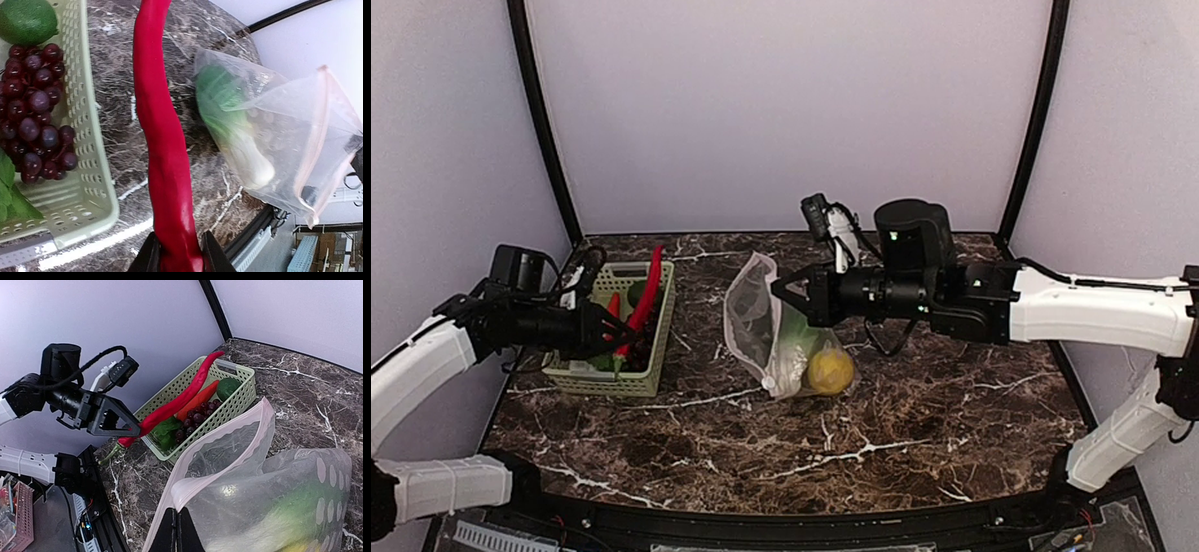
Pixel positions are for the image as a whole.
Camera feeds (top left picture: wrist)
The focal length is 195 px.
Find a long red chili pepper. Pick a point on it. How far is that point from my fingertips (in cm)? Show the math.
Where the fingertips would meet: at (181, 239), depth ~ 9.2 cm
Long red chili pepper: at (164, 141), depth ~ 8.5 cm
Forward = object depth - fingertip depth = 8.5 - 9.2 = -0.7 cm
Right of the fingertips ~ -0.8 cm
Down from the fingertips ~ -5.2 cm
Total distance = sqrt(forward**2 + right**2 + down**2) = sqrt((-0.7)**2 + (-0.8)**2 + (-5.2)**2) = 5.3 cm
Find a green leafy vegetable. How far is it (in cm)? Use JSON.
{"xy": [227, 113], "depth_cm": 27.9}
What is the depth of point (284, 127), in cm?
20.7
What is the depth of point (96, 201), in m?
0.179
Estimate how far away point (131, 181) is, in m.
0.263
